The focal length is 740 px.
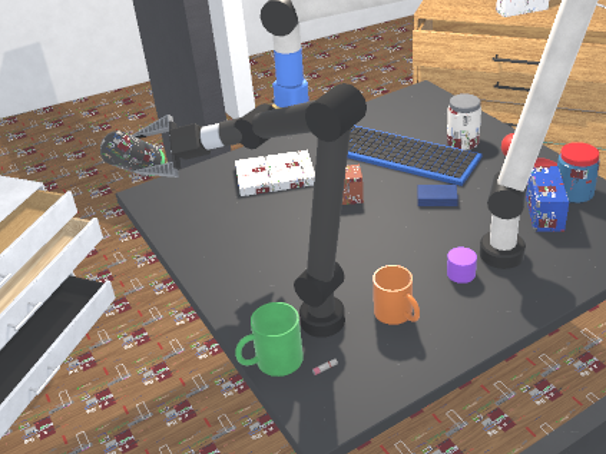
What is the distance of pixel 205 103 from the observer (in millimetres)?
2266

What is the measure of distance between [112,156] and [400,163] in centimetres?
68.0

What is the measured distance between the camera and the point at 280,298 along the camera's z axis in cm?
141.7

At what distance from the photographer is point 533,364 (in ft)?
6.896

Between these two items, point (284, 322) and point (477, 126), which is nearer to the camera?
point (284, 322)

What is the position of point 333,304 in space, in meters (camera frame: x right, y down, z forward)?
(0.054, 0.137, 1.317)

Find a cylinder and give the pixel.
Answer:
(462, 265)

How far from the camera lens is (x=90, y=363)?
2.246 m

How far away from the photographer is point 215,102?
89.83 inches

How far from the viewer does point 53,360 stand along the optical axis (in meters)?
2.204

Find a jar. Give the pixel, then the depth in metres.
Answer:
[129,152], 1.369 metres

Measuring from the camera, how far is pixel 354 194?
1.622 m

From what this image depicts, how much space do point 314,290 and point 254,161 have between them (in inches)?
23.22

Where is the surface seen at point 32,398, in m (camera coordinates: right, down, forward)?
(-0.766, 0.485, 2.143)

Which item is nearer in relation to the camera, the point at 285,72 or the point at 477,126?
the point at 285,72

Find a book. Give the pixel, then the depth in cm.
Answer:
(274, 172), 172.4 cm

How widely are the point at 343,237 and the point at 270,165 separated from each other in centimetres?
30.7

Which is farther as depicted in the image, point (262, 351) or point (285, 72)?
point (285, 72)

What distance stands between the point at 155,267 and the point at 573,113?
150.0 centimetres

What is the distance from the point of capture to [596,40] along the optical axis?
7.832 feet
